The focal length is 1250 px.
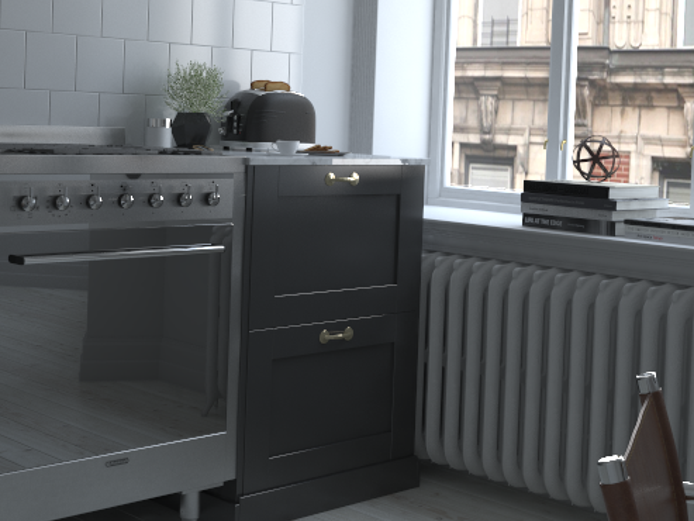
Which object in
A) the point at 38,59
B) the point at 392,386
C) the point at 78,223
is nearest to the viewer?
the point at 78,223

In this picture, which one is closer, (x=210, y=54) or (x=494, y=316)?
(x=494, y=316)

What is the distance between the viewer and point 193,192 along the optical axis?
329 cm

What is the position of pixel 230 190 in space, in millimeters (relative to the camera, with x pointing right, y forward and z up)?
(-315, 3371, 189)

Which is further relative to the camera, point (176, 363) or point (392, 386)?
point (392, 386)

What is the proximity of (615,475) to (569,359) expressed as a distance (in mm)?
2489

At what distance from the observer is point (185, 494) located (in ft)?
11.3

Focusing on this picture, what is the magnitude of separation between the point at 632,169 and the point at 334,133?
1062 millimetres

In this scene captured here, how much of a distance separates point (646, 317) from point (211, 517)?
4.33 feet

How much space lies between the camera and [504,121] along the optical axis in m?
4.44

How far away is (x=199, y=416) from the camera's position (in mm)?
3378

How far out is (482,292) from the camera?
382cm

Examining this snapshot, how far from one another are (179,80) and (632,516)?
2.80 meters

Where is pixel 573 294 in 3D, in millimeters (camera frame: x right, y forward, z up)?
(643, 3550, -96)

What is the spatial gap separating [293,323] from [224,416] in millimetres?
329

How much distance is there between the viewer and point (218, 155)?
3.43 meters

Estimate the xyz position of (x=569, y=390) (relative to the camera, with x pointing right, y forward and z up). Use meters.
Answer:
(0.63, 3.57, -0.37)

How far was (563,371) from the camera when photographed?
378cm

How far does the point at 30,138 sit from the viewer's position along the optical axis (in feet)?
11.8

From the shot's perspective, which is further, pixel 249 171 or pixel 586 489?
pixel 586 489

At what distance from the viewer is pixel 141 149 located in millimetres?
3317

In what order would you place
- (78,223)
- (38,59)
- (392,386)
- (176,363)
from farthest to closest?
(392,386)
(38,59)
(176,363)
(78,223)

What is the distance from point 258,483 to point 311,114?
1206mm
